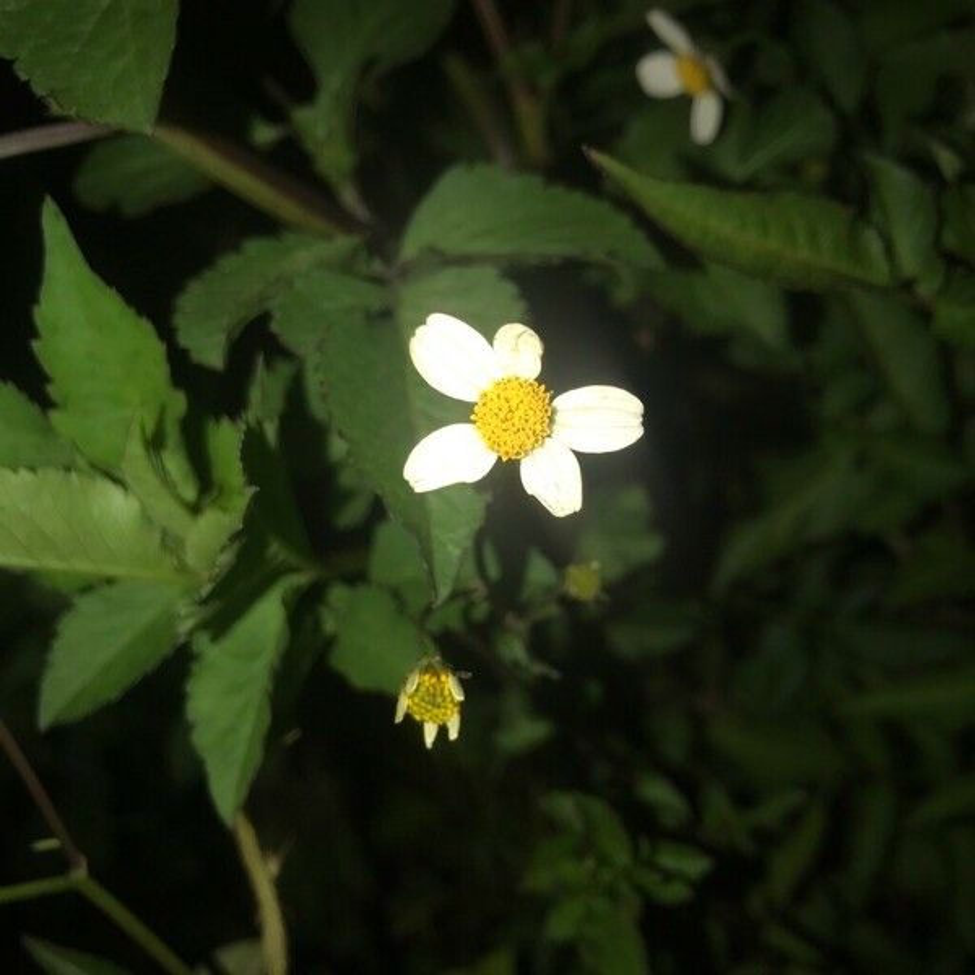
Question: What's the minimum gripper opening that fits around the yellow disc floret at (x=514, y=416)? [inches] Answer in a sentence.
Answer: The real-world width of the yellow disc floret at (x=514, y=416) is close to 0.4 inches.

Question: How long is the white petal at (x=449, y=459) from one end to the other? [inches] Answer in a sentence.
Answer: At full length, the white petal at (x=449, y=459) measures close to 0.4 inches.

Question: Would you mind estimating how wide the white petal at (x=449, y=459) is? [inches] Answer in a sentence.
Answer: To grasp the white petal at (x=449, y=459), the gripper must open about 0.3 inches.

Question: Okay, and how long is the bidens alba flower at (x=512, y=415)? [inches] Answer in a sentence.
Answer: The maximum extent of the bidens alba flower at (x=512, y=415) is roughly 1.1 inches.

